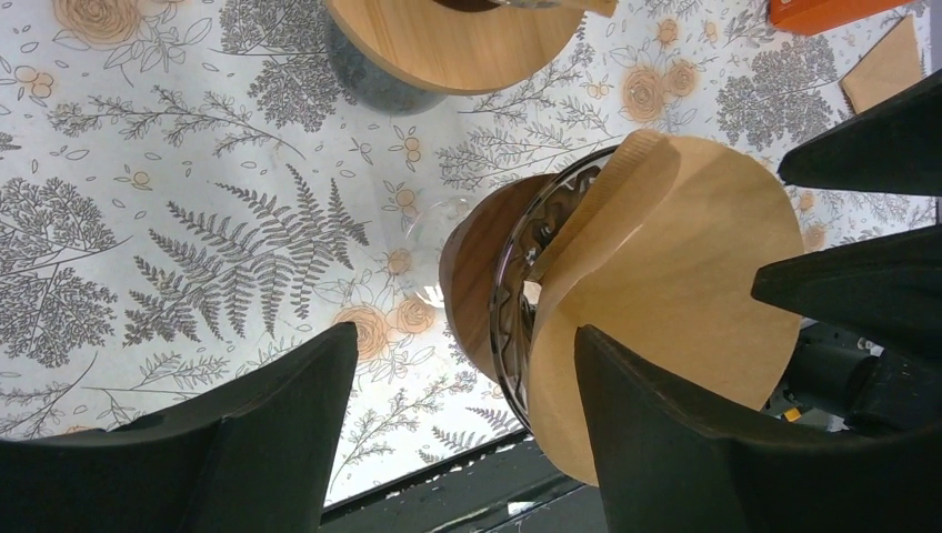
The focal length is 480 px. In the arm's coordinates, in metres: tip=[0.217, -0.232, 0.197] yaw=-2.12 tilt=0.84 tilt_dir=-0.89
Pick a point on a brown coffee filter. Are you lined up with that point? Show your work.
Brown coffee filter: at (649, 277)
Where the gripper would land if it went straight down: (372, 274)
Gap right in the picture ≈ 0.066 m
Gap up in the picture ≈ 0.015 m
Picture right, in the arm's axes = (cos(yaw), sin(yaw)) = (cos(-2.12), sin(-2.12)) = (-0.522, -0.853)
Picture up, in the arm's axes = (-sin(yaw), cos(yaw)) = (0.853, -0.522)
Move = gap right × picture right + gap up × picture up = 0.066 × (-0.522, -0.853) + 0.015 × (0.853, -0.522) = (-0.022, -0.064) m
Target = tip + move = (0.217, -0.232) + (-0.022, -0.064) = (0.195, -0.296) m
Distance to move = √((-0.022)² + (-0.064)²) = 0.068 m
Lined up (within 0.02 m)? 0.068 ≥ 0.02, so no
